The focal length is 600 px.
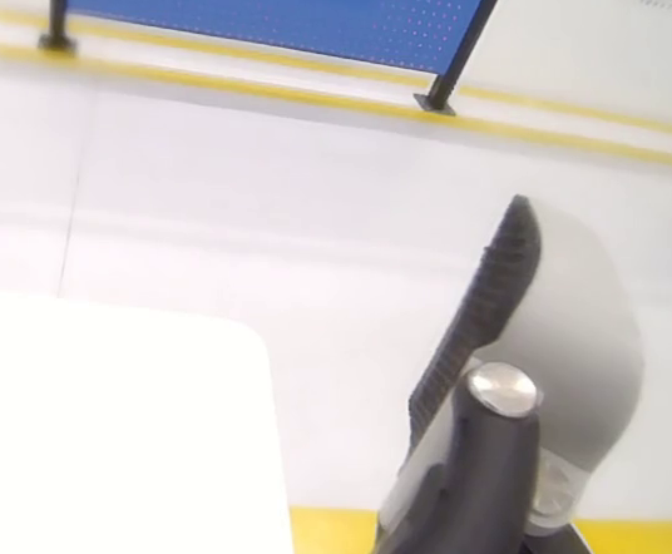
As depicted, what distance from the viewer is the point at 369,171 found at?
1.93 m

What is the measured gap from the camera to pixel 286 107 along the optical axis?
2035 millimetres

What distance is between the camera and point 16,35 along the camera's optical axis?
5.946ft

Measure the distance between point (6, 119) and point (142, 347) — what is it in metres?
1.42

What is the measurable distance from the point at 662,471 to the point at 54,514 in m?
1.46

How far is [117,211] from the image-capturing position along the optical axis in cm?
145.1

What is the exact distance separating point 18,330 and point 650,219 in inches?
88.42

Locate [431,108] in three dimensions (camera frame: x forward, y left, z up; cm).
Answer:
(238.6, -35.3, 63.6)

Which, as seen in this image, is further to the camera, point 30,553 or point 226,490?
point 226,490

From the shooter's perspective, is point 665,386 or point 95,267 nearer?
point 95,267

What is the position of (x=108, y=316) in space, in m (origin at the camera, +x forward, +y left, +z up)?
(0.464, 0.181, -0.034)

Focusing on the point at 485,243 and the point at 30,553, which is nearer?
the point at 30,553

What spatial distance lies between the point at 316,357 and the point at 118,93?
1071 mm

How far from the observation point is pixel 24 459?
1.185ft

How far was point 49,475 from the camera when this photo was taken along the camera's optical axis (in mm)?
361

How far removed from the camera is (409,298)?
1591mm

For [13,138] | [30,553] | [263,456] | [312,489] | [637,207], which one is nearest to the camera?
[30,553]

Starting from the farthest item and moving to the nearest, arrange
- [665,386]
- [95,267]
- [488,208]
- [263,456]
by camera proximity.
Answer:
[488,208] → [665,386] → [95,267] → [263,456]

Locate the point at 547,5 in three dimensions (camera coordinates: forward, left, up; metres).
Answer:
(2.331, -0.757, 0.983)

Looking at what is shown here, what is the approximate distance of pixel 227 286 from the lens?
1.41m

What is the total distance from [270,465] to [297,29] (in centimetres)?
198.6

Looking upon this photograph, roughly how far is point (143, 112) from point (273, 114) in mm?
440

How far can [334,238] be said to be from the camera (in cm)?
165.5
